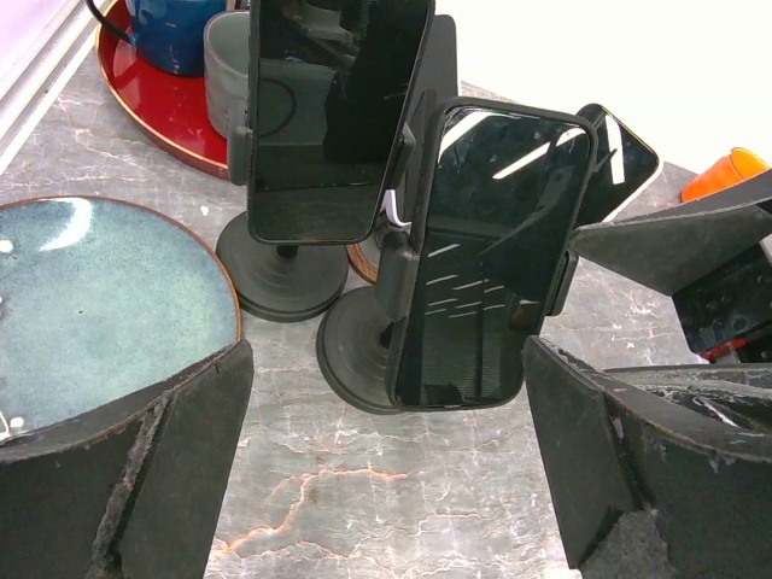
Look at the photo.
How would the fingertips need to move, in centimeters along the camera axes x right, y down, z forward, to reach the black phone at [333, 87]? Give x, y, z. [-2.5, -11.0, 6.2]
